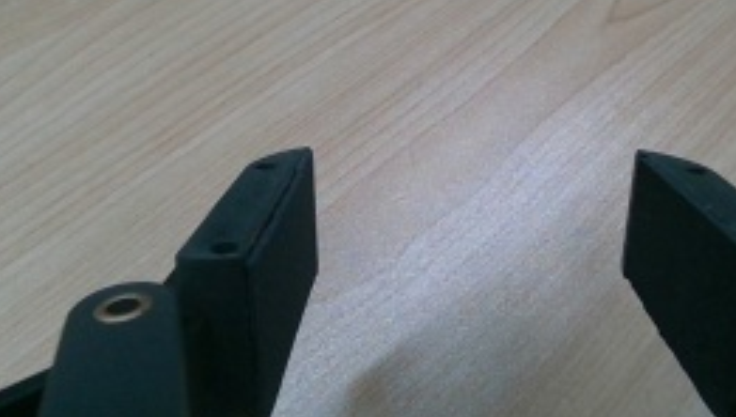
1. Of the spot at (300, 288) and the spot at (23, 100), which sits deeper in the scene?
the spot at (23, 100)
2. Of the spot at (506, 164) and the spot at (336, 364), which sits deeper in the scene?
the spot at (506, 164)
3. Of the spot at (511, 66) and the spot at (483, 322), which sits deeper in the scene?
the spot at (511, 66)
4. Please verify whether the lens is less than 10 inches from the spot at (562, 342).
yes
